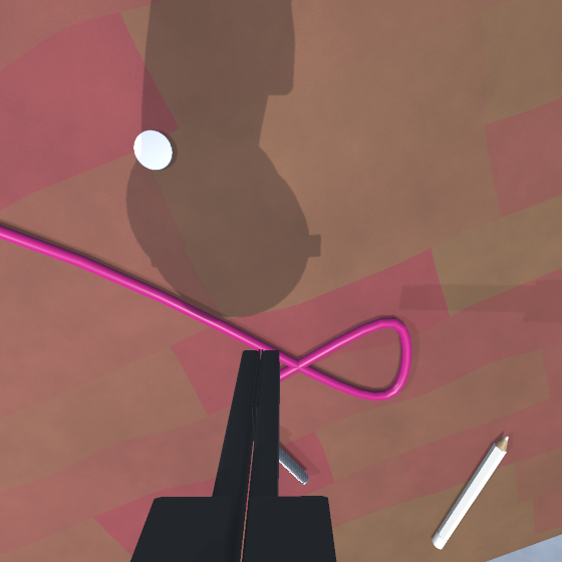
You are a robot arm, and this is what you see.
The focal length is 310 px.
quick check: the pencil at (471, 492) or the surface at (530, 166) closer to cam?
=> the surface at (530, 166)
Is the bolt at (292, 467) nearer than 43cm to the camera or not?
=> yes
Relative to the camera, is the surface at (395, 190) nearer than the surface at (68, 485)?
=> yes
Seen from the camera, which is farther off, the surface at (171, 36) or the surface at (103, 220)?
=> the surface at (103, 220)
